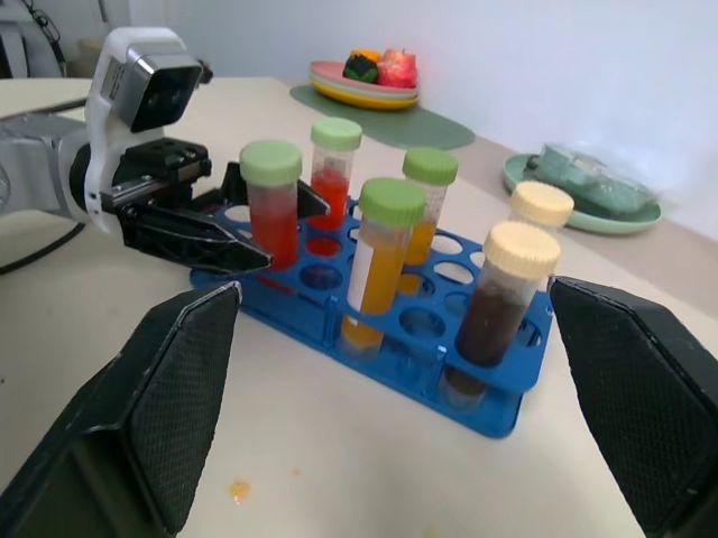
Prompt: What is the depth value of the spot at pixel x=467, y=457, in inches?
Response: 9.5

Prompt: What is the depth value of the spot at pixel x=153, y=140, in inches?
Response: 10.5

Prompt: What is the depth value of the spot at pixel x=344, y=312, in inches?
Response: 10.3

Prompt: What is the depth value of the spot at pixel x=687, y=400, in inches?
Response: 2.4

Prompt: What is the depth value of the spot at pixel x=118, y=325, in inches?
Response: 11.1

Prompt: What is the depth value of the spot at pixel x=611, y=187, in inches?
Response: 19.2

